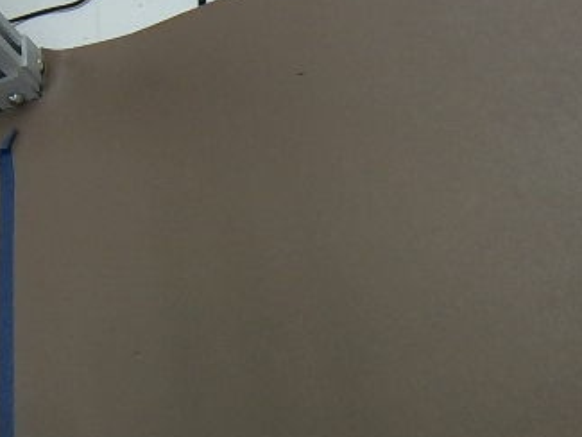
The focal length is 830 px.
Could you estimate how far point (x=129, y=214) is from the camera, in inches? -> I'd estimate 17.8in.
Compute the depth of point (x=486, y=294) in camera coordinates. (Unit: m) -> It's about 0.359m away.
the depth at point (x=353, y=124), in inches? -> 17.0in from the camera.
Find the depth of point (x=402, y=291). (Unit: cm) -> Its depth is about 37.5cm.
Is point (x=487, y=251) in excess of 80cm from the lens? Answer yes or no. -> No.
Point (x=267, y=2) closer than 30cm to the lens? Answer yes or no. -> No.
